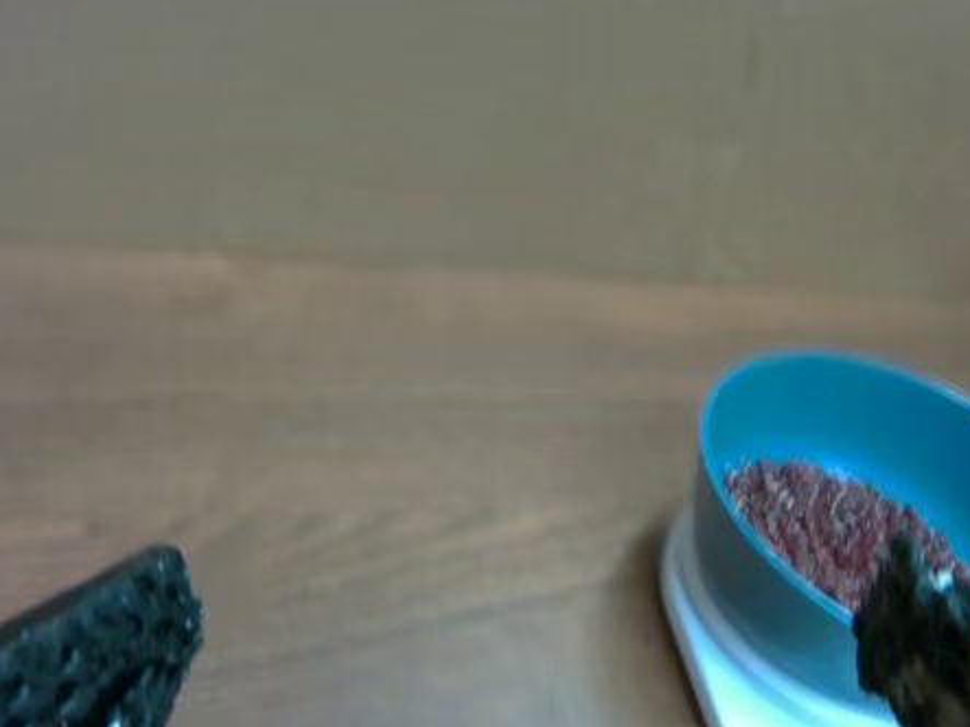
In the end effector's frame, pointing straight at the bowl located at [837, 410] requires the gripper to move down.
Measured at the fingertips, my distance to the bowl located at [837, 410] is 30.3 cm.
